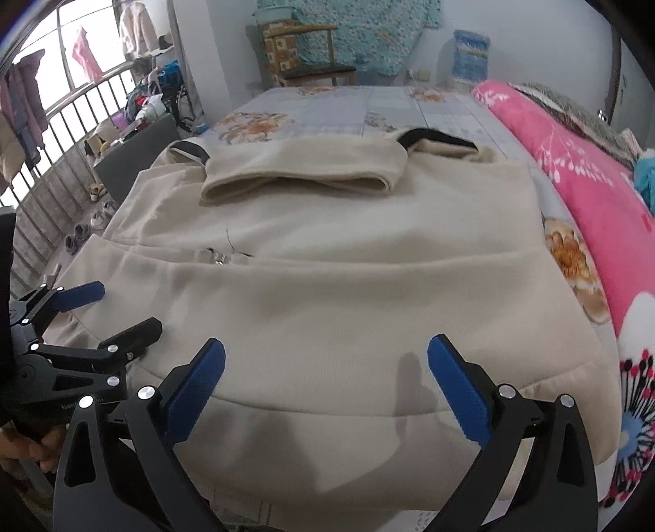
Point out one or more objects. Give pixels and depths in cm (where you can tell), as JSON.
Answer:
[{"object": "wooden chair", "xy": [318, 69], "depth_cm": 110.2}, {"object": "barred window", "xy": [62, 107]}, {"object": "pink blanket", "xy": [581, 172]}]

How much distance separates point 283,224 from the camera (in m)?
0.183

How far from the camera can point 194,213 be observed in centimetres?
21.8

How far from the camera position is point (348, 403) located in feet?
0.364

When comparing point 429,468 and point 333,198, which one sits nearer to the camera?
point 429,468

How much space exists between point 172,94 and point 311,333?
218.4 cm

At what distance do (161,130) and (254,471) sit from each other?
158.4 cm

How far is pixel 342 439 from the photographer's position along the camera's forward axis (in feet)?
0.332

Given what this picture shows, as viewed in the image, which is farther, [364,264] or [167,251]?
[167,251]

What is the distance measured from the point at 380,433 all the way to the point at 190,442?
0.337ft

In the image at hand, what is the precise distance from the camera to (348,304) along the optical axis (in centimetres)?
13.9

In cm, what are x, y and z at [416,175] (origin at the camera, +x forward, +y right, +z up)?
(20.0, 8.1, 8.4)

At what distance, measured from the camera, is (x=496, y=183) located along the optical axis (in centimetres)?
19.2

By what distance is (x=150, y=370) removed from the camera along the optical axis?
0.399 ft

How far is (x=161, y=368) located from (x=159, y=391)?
3.07 inches

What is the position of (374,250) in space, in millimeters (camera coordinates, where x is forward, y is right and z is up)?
(153, 31, 12)

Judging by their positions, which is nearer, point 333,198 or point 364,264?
point 364,264

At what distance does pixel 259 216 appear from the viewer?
0.197 metres
